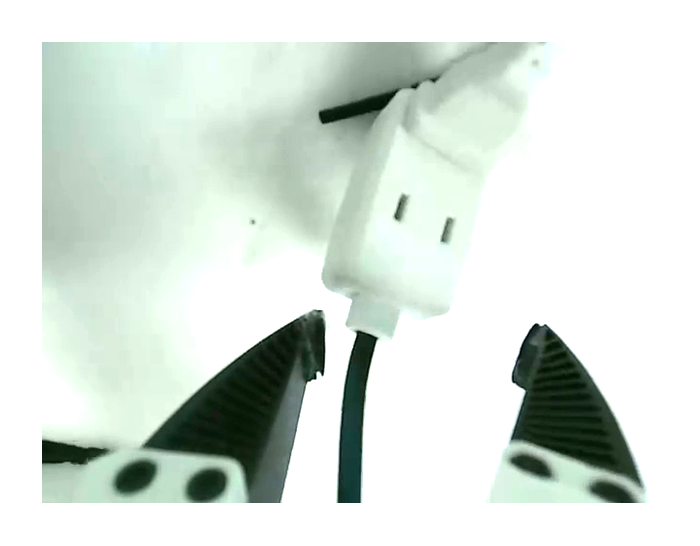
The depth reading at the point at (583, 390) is 93 millimeters.
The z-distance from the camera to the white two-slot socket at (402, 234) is 98 millimeters.
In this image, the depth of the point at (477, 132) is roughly 100 millimeters.
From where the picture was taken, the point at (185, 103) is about 115 millimeters away.
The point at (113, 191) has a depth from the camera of 126 millimeters.
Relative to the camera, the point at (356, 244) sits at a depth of 96 millimeters.
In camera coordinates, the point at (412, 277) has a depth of 99 millimeters.
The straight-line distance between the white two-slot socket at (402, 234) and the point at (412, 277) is 10 millimeters.
